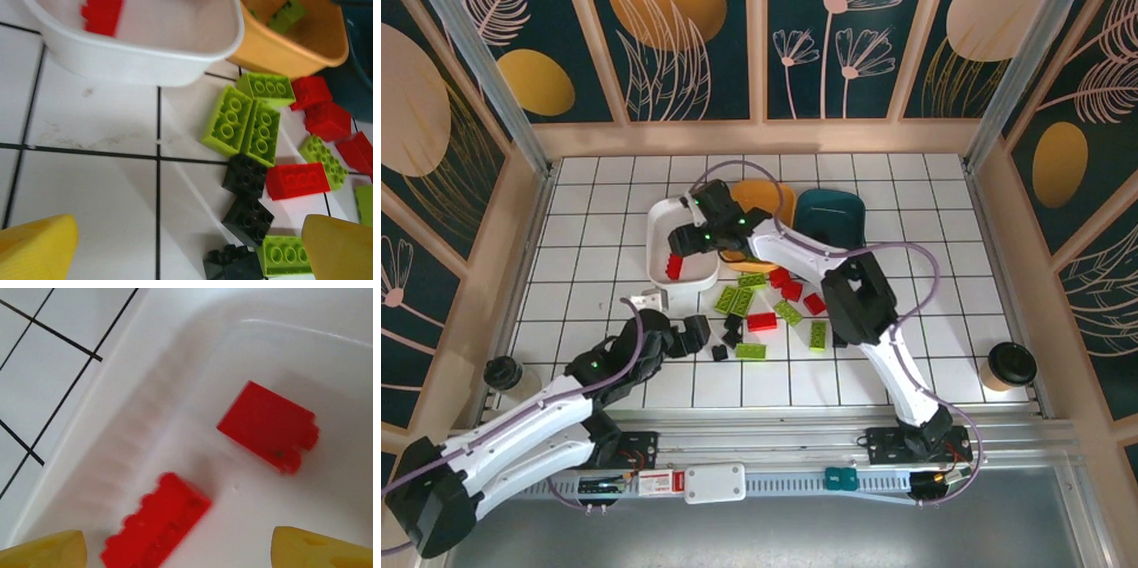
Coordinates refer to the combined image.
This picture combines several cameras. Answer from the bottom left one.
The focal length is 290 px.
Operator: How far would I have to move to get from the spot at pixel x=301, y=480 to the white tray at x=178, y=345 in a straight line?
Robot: Around 112 mm.
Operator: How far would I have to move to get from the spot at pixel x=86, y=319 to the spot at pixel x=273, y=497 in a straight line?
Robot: Around 221 mm.
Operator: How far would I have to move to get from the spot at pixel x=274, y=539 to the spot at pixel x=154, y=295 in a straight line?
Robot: Around 136 mm.
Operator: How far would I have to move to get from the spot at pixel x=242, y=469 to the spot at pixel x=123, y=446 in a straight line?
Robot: Around 77 mm.
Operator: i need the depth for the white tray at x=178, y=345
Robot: Around 192 mm.
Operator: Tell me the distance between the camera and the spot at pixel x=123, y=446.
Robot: Around 187 mm.
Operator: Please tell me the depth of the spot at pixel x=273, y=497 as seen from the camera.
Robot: Around 168 mm.
